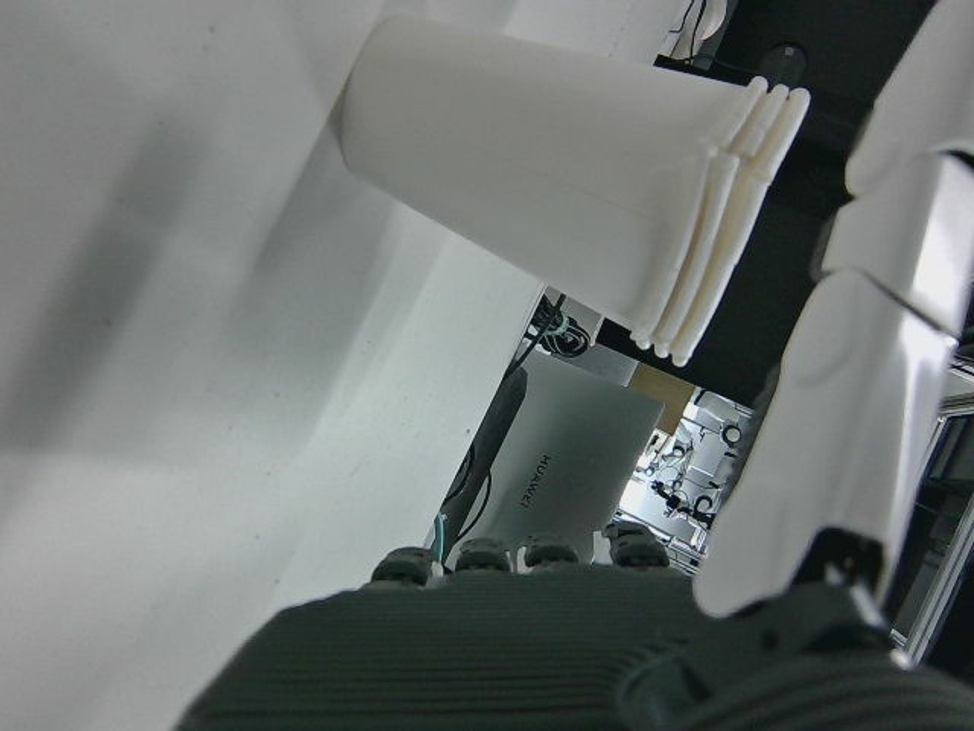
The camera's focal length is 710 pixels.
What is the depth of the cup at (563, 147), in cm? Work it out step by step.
Physical size ~ 11.8 cm
Edge pixels: (360, 54), (749, 232)
Size in pixels = sqrt((749 - 360)**2 + (232 - 54)**2) = 428 px
Depth = focal length * physical size / size in pixels = 710 * 11.8 / 428 = 19.6 cm
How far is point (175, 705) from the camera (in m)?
0.275
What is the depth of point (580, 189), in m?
0.178
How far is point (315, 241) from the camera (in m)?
0.223
